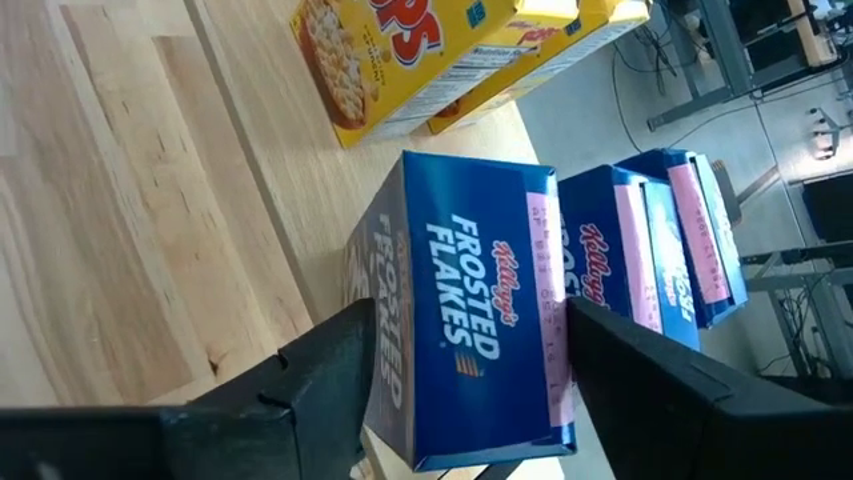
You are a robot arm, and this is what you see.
Question: How far is it, along the gripper's heading, from the fingertips to the yellow box at (463, 114)? (Unit: metres) Just the number.
Answer: 0.155

Question: I'm teleoperating. How do I nudge the gripper in its own frame to get to the blue cereal box at (680, 167)? (Unit: metres)
Answer: right: 0.086, up: 0.023, forward: 0.073

Question: In the wrist cam, what up/down offset separates the end effector's pointing axis from the yellow box at (463, 114)? (Unit: metres)
Answer: up: 0.037

